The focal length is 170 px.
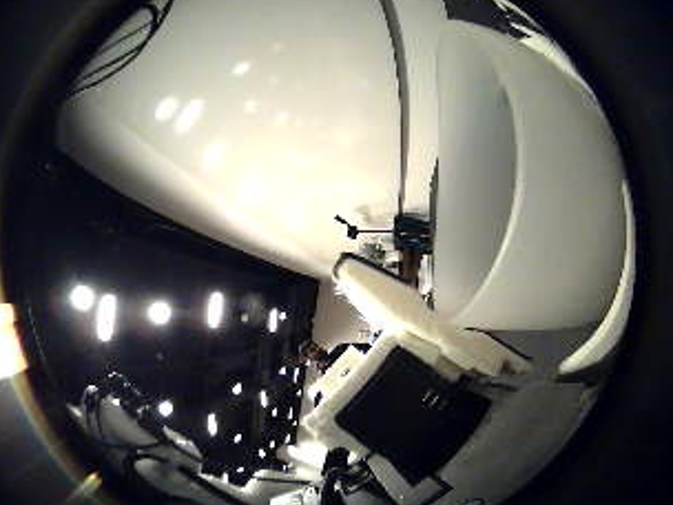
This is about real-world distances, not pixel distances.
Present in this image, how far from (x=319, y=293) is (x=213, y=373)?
477.1 cm

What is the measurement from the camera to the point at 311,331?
6.384 m

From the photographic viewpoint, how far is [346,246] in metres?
1.989

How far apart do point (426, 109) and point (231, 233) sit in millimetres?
2597

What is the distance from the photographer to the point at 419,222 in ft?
3.385

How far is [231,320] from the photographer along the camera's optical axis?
134.13 inches

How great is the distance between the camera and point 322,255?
103.42 inches

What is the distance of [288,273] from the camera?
5.542 meters

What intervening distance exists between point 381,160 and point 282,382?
6.273 metres

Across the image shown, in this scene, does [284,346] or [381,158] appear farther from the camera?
[284,346]

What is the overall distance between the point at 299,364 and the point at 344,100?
676.5 centimetres

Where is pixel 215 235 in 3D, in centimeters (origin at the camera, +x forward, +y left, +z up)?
(249.4, 205.4, 27.1)

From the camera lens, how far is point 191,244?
270.6 cm

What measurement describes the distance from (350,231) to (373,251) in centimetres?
40.8

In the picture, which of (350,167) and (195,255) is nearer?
(350,167)

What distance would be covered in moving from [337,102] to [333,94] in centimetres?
3.6

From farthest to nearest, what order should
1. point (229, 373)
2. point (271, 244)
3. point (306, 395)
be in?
point (306, 395), point (229, 373), point (271, 244)

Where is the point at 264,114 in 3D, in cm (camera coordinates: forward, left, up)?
(49.0, 27.0, 52.3)

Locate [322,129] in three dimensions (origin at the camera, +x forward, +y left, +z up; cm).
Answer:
(55.6, 5.3, 47.0)

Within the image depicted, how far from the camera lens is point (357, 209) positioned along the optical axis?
1.135 metres

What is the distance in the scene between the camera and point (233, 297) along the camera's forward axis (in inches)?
140.03

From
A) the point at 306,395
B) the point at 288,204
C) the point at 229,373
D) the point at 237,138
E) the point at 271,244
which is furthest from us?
the point at 306,395

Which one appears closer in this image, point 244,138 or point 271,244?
point 244,138
